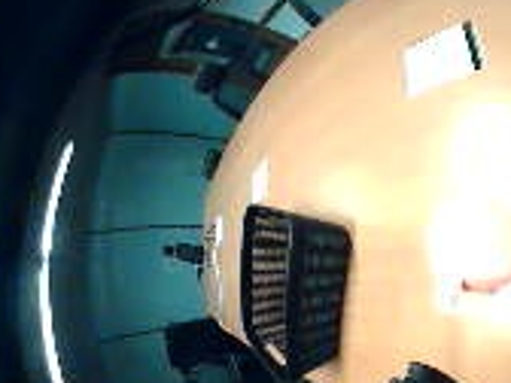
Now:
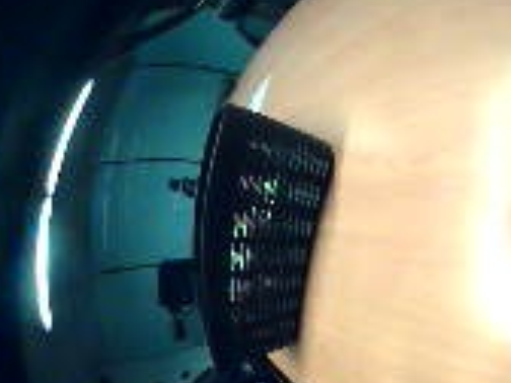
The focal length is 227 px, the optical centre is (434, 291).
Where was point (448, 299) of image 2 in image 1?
[427, 302]
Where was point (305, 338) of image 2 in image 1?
[344, 351]
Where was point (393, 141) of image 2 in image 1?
[385, 227]
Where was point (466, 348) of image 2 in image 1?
[440, 324]
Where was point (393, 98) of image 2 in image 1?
[380, 201]
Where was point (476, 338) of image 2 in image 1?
[443, 318]
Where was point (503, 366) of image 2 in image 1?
[458, 328]
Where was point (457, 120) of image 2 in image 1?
[416, 215]
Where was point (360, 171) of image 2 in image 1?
[369, 244]
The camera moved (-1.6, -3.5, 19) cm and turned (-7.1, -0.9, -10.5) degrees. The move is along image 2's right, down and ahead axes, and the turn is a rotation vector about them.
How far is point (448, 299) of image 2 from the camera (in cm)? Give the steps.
Match in image 1: (427, 302)
Lens distortion: small
Without the rotation = (427, 302) rotated by (7.1, 0.9, 10.5) degrees = (431, 273)
Shift in y = 273 - 299 = -26 px
Pixels from centre = 273 - 291 = -18 px
Depth = (focal length × move down - pixels from centre × move ahead) / shift = (227 × (-3.5) - (-18) × 19) / (-26) = (-794.5 - (-342)) / (-26) = -452.5 / (-26) = 17.4 cm
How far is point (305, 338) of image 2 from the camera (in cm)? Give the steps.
Match in image 1: (344, 351)
Lens distortion: too large to triangulate
Estimated depth ≈ 32.1 cm
